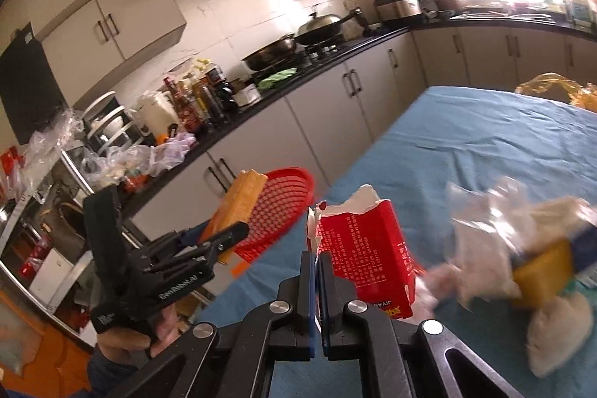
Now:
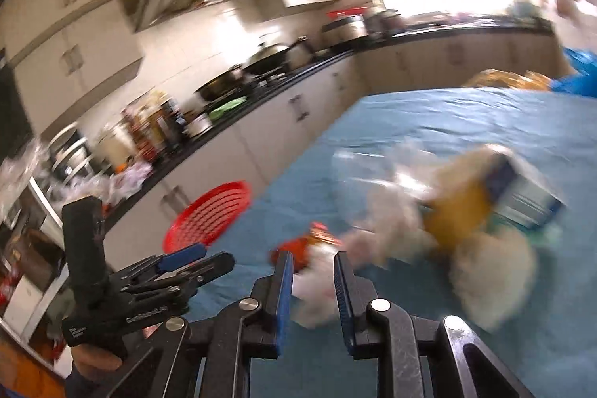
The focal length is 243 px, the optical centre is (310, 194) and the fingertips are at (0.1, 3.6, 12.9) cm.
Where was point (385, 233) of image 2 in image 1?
[475, 277]
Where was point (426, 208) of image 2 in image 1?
[517, 257]
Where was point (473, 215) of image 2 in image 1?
[559, 278]
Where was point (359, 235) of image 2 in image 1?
[449, 270]
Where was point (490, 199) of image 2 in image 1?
[576, 267]
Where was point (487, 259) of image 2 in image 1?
[559, 321]
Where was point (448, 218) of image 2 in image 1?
[537, 275]
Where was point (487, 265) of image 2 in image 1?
[557, 326]
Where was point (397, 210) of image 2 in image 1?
[493, 256]
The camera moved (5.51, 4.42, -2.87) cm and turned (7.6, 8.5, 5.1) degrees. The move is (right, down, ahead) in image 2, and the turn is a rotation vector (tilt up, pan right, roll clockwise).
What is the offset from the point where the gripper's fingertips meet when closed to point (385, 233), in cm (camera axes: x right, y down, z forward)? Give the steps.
Match in image 1: (475, 277)
Lens distortion: too large to triangulate
Depth by eye ≈ 19.0 cm
Right of the camera ≈ 6.1 cm
Down from the camera ≈ 3.2 cm
Offset = (right, down, depth) - fingertips = (6.1, 3.2, 19.0) - (0.1, 3.6, 12.9) = (6.0, -0.4, 6.1) cm
Between the fingers? no
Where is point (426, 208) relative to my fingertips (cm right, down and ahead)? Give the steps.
Match in image 1: (517, 257)
Lens distortion: too large to triangulate
Depth by eye ≈ 17.1 cm
Right of the camera ≈ 8.8 cm
Down from the camera ≈ 1.1 cm
Offset = (right, down, depth) - fingertips = (8.8, 1.1, 17.1) - (0.1, 3.6, 12.9) = (8.7, -2.5, 4.2) cm
Between the fingers? no
